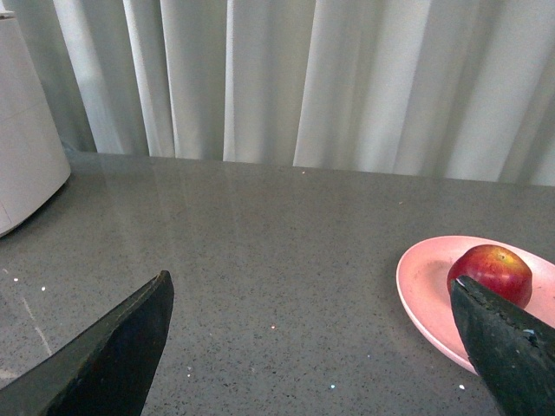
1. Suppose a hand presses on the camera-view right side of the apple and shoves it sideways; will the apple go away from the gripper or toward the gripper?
toward the gripper
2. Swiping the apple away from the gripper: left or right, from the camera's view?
right
